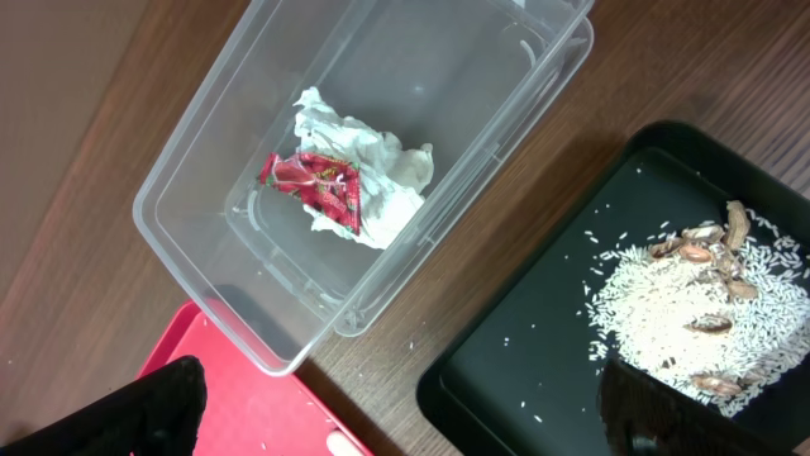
Do you know how far the fingertips are from the black tray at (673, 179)? Don't use digits. Answer: twenty-eight centimetres
